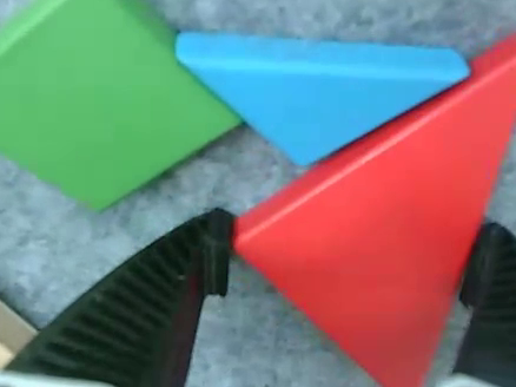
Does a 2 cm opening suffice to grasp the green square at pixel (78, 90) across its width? no
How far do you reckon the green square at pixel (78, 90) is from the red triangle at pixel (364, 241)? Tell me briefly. It's about 6 cm.
